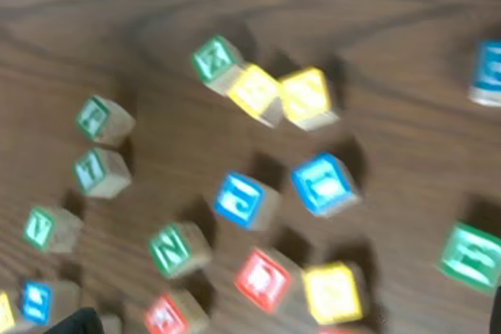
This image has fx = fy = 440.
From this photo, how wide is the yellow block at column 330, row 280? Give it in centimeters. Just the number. 3.2
